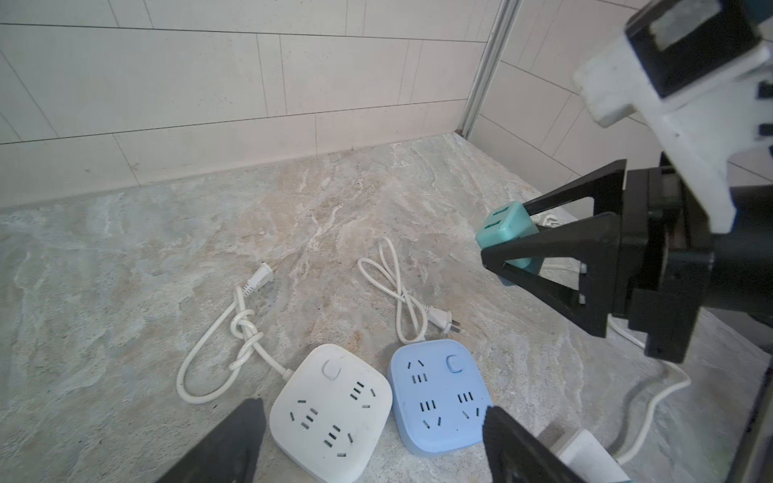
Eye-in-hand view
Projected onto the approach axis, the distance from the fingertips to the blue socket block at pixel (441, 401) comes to 0.12 m.
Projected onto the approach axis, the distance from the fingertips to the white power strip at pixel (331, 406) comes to 0.11 m.
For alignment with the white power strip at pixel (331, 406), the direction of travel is left.
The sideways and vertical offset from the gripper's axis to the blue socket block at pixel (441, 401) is 0.07 m right and 0.15 m down.
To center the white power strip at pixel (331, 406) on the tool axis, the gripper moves 0.04 m left and 0.14 m down.
